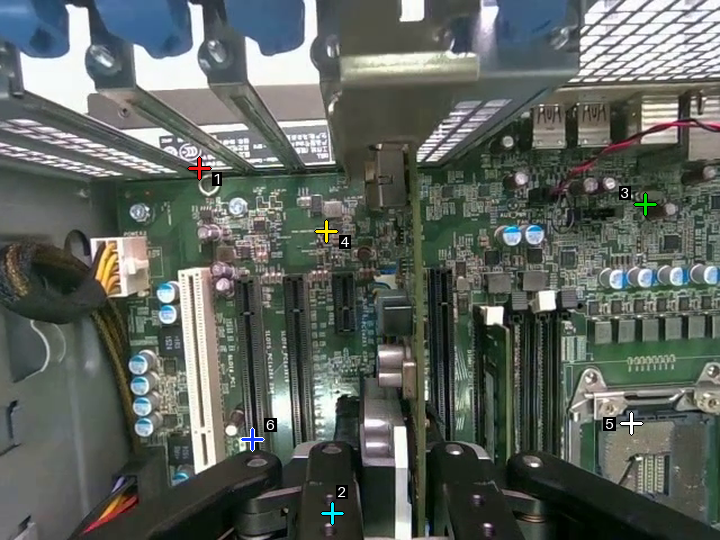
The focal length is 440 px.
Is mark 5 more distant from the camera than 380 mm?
no
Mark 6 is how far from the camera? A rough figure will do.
~193 mm
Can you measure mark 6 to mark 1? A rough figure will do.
~116 mm
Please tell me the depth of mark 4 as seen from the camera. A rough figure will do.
~189 mm
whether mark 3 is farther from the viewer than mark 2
yes
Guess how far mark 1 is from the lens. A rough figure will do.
~171 mm
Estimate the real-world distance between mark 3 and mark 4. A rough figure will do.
~139 mm
